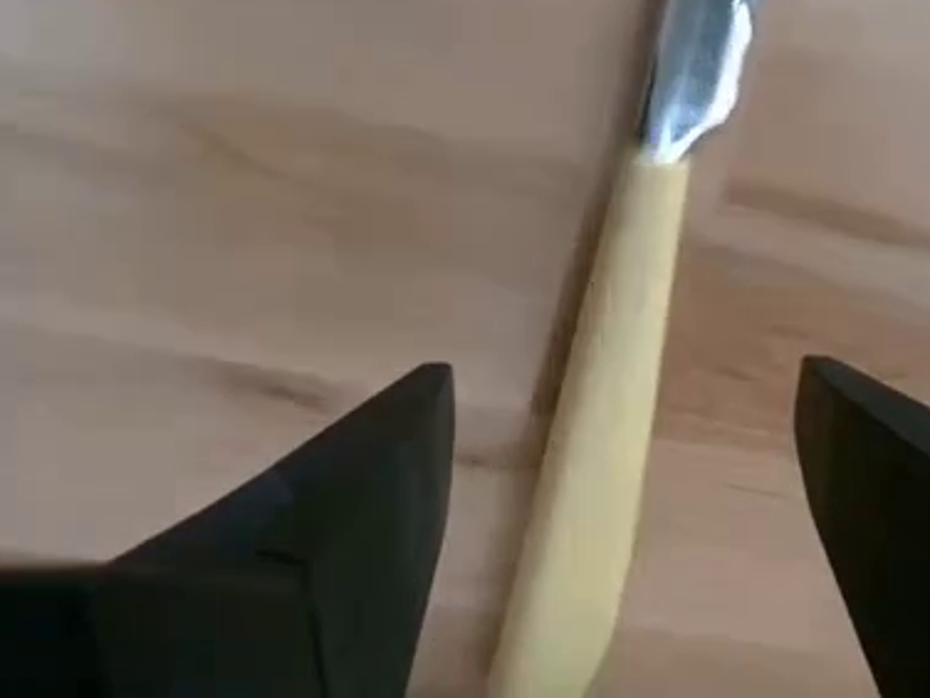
Q: Work out how far the gripper fingertips are from the yellow-handled knife @ [594, 426].
A: 0.03 m
